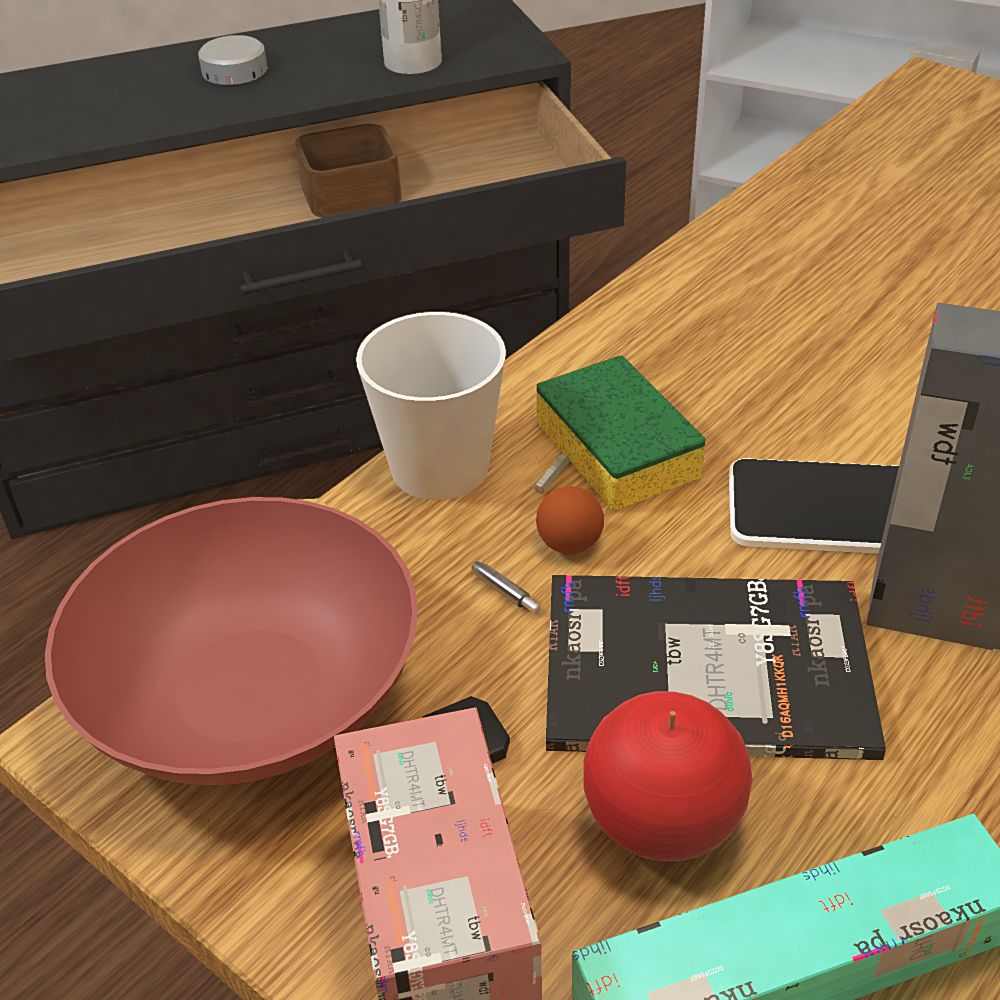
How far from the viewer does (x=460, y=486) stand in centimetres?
81.2

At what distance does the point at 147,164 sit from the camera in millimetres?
1652

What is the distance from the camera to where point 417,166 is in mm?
1750

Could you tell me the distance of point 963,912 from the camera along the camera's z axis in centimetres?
55.9

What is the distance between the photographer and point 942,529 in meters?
0.670

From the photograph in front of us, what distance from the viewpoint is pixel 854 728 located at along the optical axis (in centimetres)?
66.8

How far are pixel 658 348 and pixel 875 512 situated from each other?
0.701 feet

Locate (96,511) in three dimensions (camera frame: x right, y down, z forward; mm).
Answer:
(-586, 17, 1912)

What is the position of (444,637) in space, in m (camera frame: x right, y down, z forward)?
(-0.031, 0.077, 0.734)

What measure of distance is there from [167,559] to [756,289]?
0.486m

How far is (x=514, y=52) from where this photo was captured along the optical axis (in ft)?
5.754

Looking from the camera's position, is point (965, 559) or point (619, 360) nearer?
point (965, 559)

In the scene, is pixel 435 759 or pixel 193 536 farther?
pixel 193 536

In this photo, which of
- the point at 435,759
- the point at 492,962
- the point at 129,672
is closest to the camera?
the point at 492,962

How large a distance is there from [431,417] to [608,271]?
1.679 meters

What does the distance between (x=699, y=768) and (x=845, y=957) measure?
0.097m

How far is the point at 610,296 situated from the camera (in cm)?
97.7
